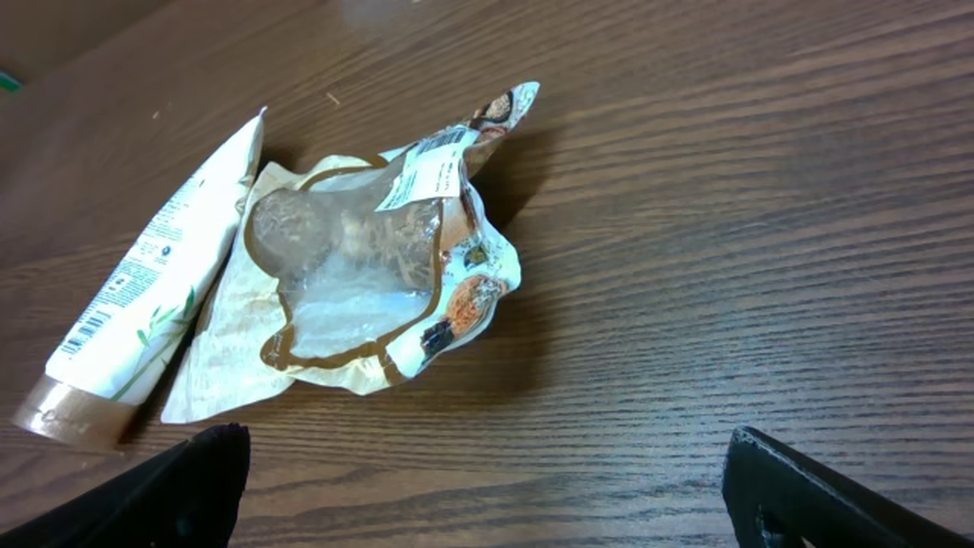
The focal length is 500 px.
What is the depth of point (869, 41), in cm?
19.1
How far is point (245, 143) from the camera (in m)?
0.308
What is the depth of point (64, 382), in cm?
24.7
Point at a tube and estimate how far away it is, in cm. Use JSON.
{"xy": [145, 305], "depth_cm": 26.6}
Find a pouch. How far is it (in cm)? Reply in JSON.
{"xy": [366, 274], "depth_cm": 20.7}
